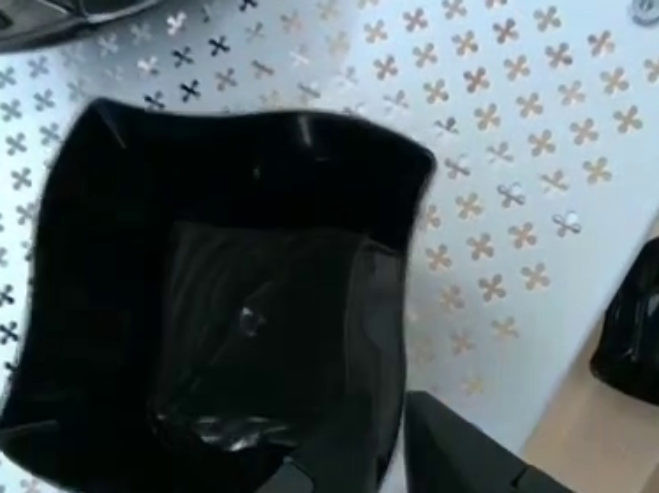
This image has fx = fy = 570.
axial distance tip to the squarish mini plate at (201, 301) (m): 0.046
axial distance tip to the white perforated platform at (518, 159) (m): 0.063
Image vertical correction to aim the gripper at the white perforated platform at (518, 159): up
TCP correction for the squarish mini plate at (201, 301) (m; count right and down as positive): -0.048, -0.009
